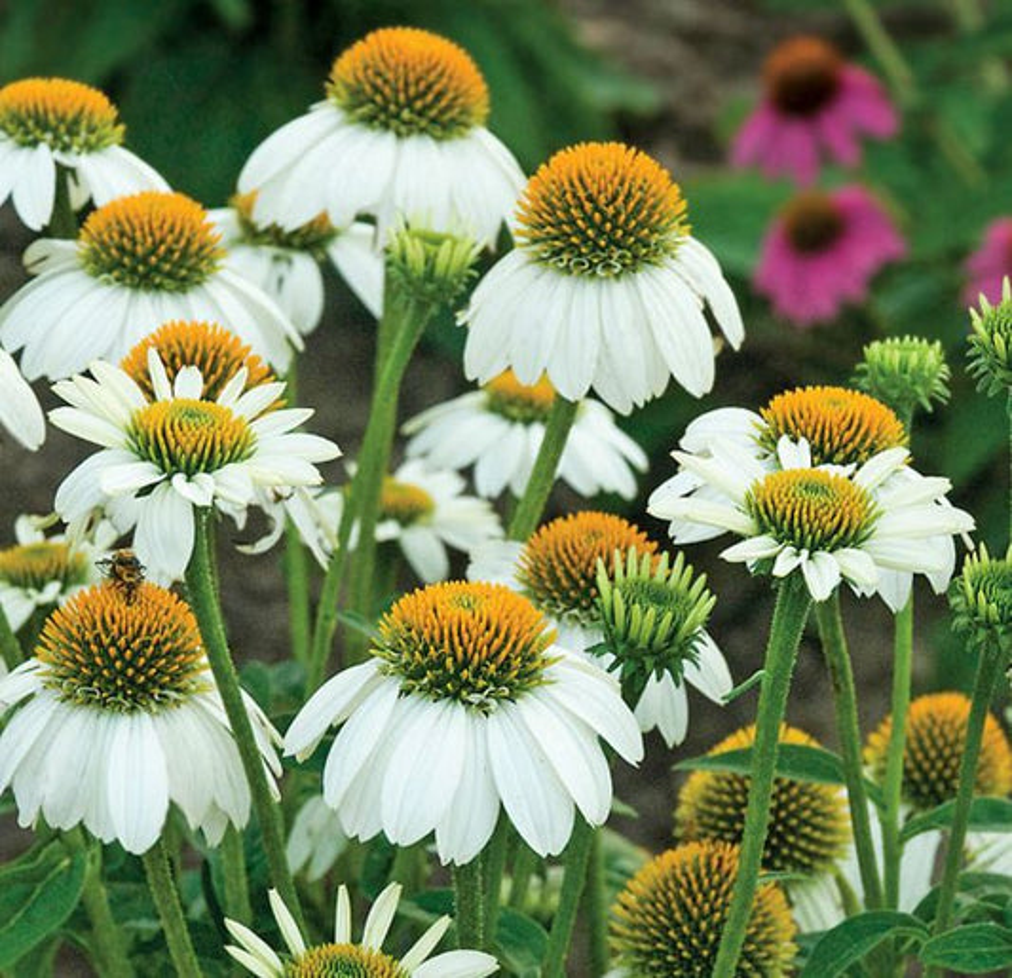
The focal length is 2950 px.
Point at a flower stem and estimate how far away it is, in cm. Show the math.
Location: (236, 705)
Endpoints: (198, 511), (300, 921)
Apparent size = √((300 - 198)² + (921 - 511)²) = 422 px
Physical size ≈ 7.6 cm
Depth = focal length · physical size / apparent size = 2950 · 7.6 / 422 = 53.1 cm
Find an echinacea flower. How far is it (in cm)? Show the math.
Location: (468, 726)
Endpoints: (289, 730), (635, 726)
Apparent size = √((635 - 289)² + (730 - 726)²) = 346 px
Physical size ≈ 6.2 cm
Depth = focal length · physical size / apparent size = 2950 · 6.2 / 346 = 52.9 cm
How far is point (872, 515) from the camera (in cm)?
52.3
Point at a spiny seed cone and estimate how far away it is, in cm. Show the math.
Location: (788, 808)
Endpoints: (684, 785), (849, 836)
Apparent size = √((849 - 684)² + (836 - 785)²) = 173 px
Physical size ≈ 3.8 cm
Depth = focal length · physical size / apparent size = 2950 · 3.8 / 173 = 64.8 cm
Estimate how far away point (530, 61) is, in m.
1.57
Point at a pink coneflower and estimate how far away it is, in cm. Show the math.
Location: (811, 112)
Endpoints: (731, 160), (870, 76)
Apparent size = √((870 - 731)² + (160 - 76)²) = 162 px
Physical size ≈ 7.4 cm
Depth = focal length · physical size / apparent size = 2950 · 7.4 / 162 = 134.8 cm
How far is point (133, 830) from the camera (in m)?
0.52
